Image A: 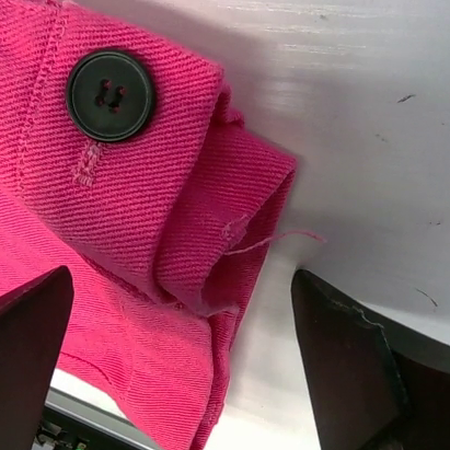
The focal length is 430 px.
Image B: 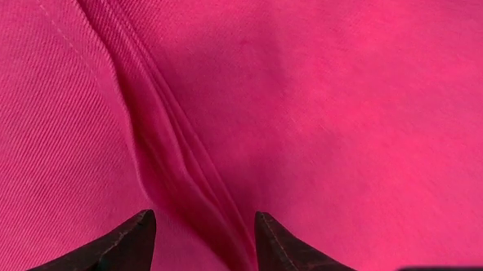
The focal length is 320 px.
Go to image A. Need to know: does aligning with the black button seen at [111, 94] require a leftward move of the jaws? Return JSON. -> {"answer": true}
